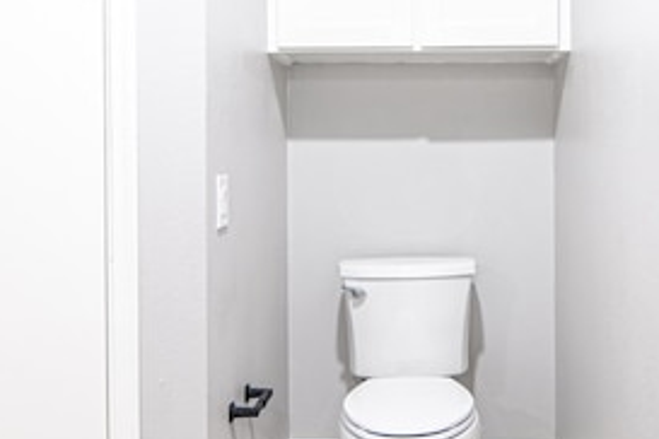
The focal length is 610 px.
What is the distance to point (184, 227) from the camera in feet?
4.59

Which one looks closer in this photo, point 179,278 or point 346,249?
point 179,278

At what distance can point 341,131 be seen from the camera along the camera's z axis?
2122 millimetres

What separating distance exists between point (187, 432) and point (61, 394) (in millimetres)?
277

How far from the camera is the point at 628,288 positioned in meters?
1.20

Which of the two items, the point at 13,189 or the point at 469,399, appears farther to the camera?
the point at 469,399

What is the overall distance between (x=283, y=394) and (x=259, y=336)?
41cm

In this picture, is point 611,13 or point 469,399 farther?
point 469,399

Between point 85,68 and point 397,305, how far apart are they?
1123mm

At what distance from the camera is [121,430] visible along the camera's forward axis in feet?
4.50

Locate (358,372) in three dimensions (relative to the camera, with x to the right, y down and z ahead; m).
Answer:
(0.11, 0.47, 1.99)

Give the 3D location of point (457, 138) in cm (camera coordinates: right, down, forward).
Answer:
(46, -29, 207)

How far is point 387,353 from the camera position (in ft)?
6.39

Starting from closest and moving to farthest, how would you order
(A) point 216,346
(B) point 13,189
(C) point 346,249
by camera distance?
(B) point 13,189, (A) point 216,346, (C) point 346,249

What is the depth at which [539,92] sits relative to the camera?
2.00 meters

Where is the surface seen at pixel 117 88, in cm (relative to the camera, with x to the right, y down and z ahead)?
(-42, -28, 130)

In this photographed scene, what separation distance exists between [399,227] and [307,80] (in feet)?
2.00

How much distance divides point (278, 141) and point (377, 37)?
1.58ft

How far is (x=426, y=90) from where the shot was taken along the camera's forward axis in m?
2.06

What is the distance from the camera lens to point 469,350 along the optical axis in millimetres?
2116

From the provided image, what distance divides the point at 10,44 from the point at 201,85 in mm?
358

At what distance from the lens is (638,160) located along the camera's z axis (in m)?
1.12

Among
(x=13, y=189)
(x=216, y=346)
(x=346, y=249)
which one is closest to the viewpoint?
(x=13, y=189)
